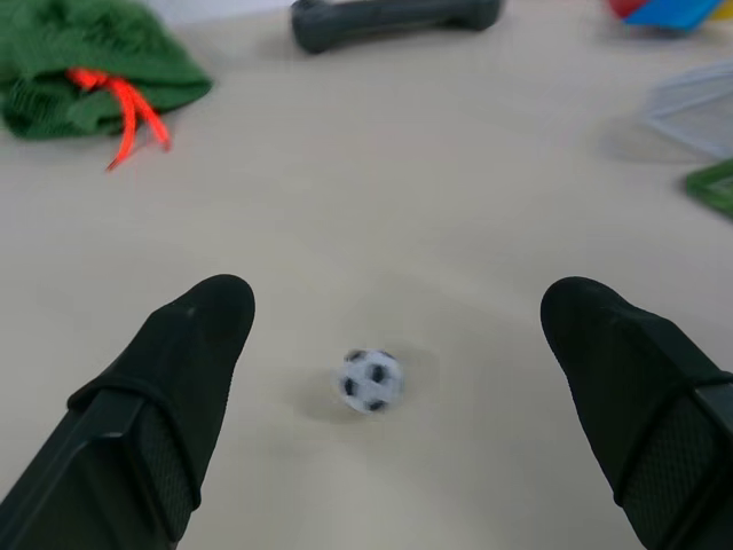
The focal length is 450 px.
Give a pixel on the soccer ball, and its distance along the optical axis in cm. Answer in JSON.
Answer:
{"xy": [371, 379], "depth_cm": 15.5}

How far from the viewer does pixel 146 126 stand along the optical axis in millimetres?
354

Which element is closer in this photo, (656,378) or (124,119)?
(656,378)

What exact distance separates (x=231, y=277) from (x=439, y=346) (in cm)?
9.5

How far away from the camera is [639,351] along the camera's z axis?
0.07 metres

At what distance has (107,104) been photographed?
1.100ft

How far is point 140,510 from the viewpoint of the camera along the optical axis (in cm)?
6.2

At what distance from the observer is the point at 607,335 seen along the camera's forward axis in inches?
3.06

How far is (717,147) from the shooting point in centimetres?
26.9

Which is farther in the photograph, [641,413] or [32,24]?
[32,24]

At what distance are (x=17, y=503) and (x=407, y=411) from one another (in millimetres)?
115

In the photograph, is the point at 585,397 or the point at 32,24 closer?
the point at 585,397

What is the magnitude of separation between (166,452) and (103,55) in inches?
13.94

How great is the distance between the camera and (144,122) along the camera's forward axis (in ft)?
1.16

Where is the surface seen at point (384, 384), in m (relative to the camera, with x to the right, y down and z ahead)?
(0.006, 0.037, 0.154)

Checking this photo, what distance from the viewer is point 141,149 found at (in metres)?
0.33

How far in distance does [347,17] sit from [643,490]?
0.46 m

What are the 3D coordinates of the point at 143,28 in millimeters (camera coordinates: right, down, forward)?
(-169, -189, 337)
